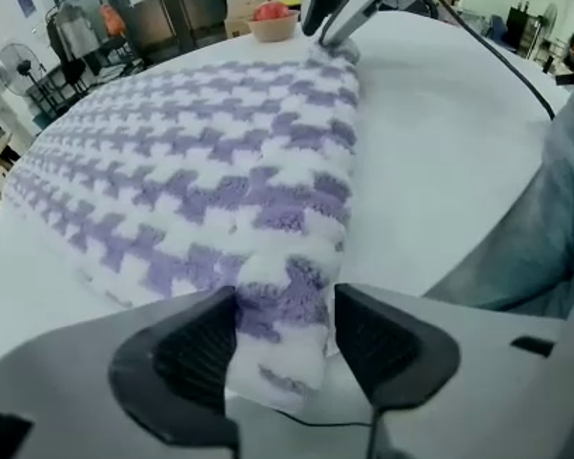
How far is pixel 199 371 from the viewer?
74 millimetres

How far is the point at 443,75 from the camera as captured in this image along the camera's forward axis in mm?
234

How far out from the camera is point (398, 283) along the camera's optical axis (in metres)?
0.131

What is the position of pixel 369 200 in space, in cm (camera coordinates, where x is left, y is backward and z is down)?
(-6.2, -15.7, -2.1)

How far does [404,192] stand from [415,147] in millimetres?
59

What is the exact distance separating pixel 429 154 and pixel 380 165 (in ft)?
0.180

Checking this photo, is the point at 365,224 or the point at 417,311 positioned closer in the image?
the point at 417,311

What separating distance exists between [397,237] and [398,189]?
42 mm

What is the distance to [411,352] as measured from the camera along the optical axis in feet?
0.183

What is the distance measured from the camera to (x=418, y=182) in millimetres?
159

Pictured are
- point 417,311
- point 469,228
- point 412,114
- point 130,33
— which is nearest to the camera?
point 417,311

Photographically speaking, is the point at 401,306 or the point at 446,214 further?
the point at 446,214

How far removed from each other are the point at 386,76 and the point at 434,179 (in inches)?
7.32

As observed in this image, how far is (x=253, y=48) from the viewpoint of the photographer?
33.1 centimetres

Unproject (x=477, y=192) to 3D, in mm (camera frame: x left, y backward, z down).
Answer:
(-164, -148, -25)

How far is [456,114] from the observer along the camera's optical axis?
7.56 inches

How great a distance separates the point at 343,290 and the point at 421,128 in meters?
0.195

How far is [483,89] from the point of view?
0.701 feet

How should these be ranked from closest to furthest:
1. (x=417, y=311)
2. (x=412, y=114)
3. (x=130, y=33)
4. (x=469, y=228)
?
(x=417, y=311) < (x=469, y=228) < (x=412, y=114) < (x=130, y=33)

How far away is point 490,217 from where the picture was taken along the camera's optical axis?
0.137 meters

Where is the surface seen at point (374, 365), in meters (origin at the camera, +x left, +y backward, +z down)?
(-0.032, -0.074, 0.052)

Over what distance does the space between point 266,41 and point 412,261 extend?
1.572 ft

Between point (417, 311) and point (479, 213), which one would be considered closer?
point (417, 311)
